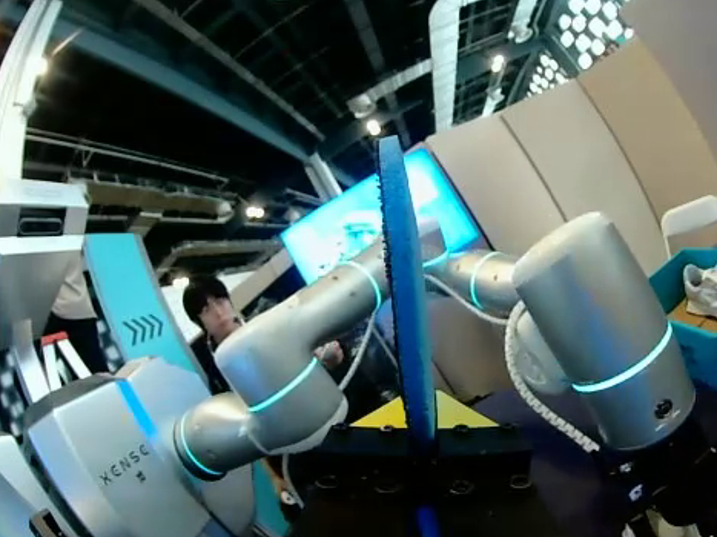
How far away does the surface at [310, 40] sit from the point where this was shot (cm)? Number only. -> 372.0
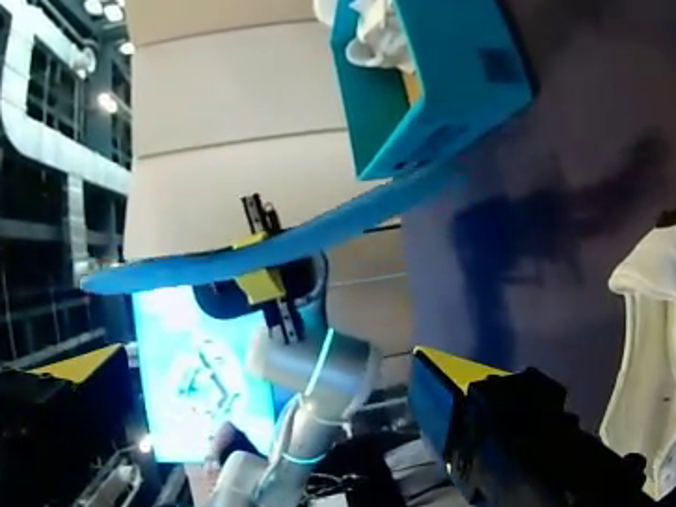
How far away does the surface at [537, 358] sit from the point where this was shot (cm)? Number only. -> 44.6
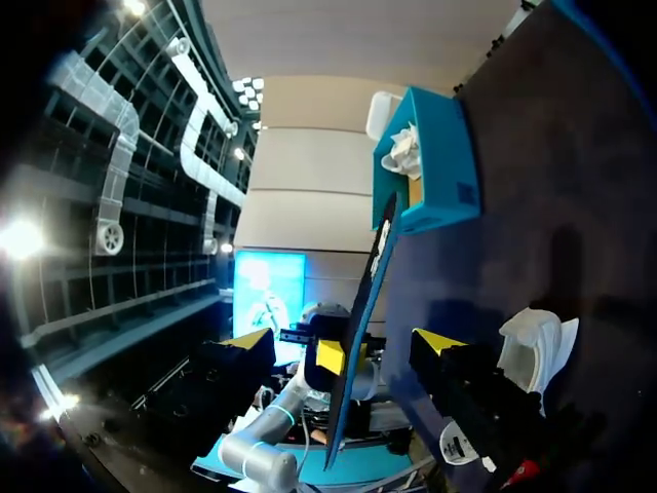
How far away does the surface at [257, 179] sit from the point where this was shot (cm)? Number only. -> 212.8
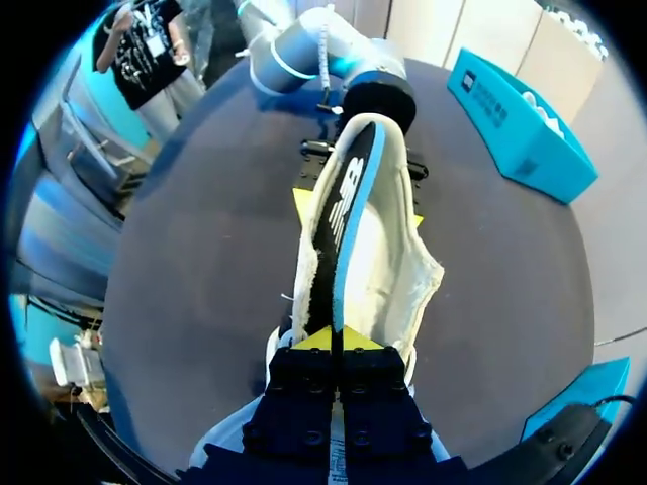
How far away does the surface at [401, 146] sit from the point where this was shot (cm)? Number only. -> 12.9
